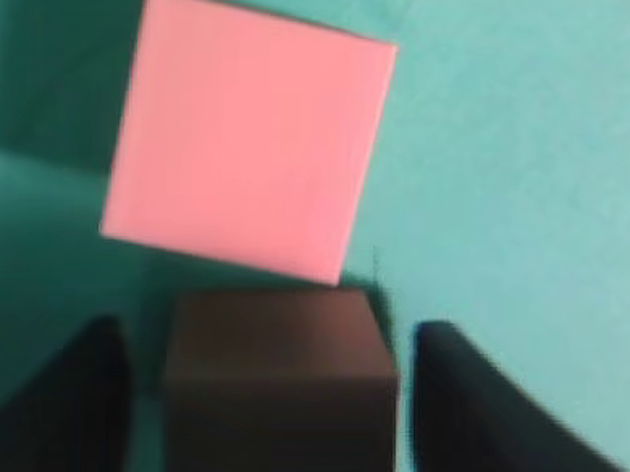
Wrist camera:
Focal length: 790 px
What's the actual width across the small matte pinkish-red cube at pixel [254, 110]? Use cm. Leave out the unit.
3.0
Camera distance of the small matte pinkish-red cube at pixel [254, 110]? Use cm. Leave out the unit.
9.4
